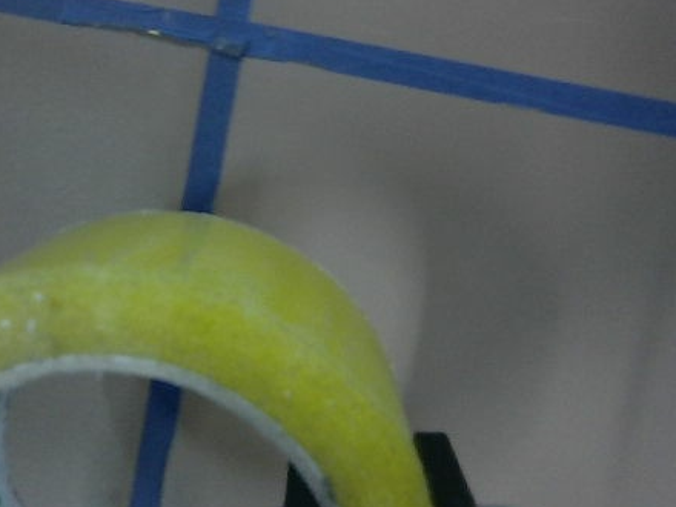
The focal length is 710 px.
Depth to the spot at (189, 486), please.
22.4 centimetres.
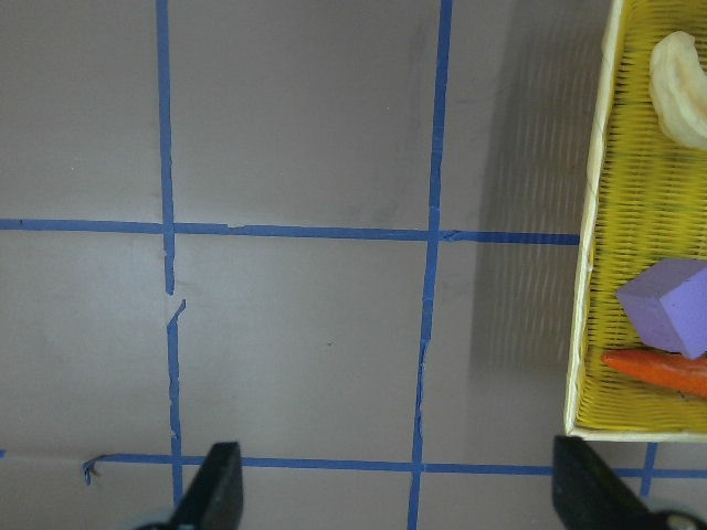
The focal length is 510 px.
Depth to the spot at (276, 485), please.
52.8 centimetres.
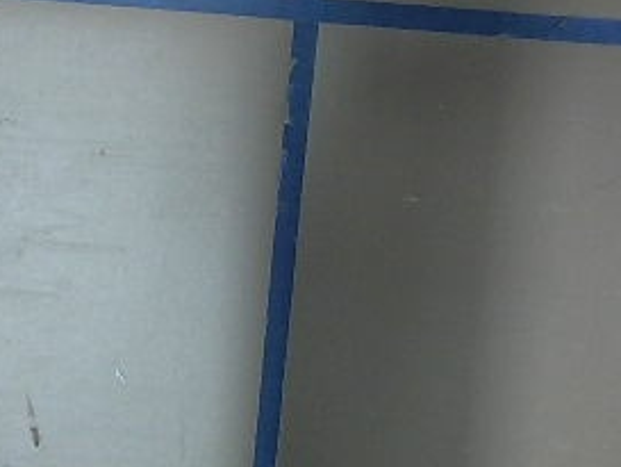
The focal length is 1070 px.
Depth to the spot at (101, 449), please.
47.1 centimetres.
